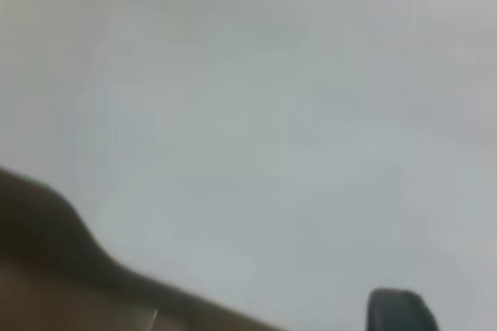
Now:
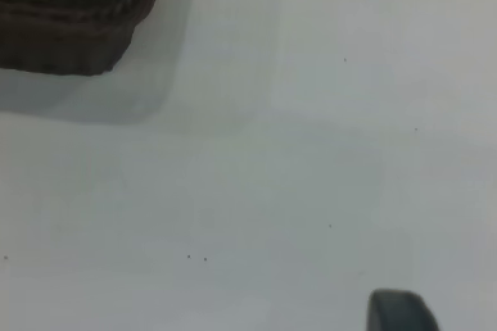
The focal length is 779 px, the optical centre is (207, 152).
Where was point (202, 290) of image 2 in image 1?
[320, 125]
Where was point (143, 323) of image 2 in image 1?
[252, 148]
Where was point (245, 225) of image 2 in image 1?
[382, 63]
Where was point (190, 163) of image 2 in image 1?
out of view
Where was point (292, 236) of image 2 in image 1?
[430, 85]
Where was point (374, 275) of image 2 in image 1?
out of view
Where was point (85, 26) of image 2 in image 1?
out of view
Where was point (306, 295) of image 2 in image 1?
[431, 152]
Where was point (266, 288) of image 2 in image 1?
[390, 135]
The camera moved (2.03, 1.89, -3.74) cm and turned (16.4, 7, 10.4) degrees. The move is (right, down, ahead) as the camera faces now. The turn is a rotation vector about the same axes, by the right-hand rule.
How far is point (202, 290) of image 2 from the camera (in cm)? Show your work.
In image 1: (320, 125)
Lens distortion: small
Corrected for the turn = (320, 125) rotated by (-16.4, -7, -10.4) degrees = (240, 338)
Shift in y = 338 - 290 = 48 px
Pixels from centre = 338 - 152 = 186 px
Depth = (focal length × move down - pixels from centre × move ahead) / shift = (779 × 1.89 - 186 × (-3.74)) / 48 = (1472.31 - (-695.64)) / 48 = 2167.95 / 48 = 45.2 cm
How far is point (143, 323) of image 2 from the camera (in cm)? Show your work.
In image 1: (252, 148)
Lens distortion: small
Corrected for the turn = (252, 148) rotated by (-16.4, -7, -10.4) degrees = (176, 376)
Shift in y = 376 - 323 = 53 px
Pixels from centre = 376 - 152 = 224 px
Depth = (focal length × move down - pixels from centre × move ahead) / shift = (779 × 1.89 - 224 × (-3.74)) / 53 = (1472.31 - (-837.76)) / 53 = 2310.07 / 53 = 43.6 cm
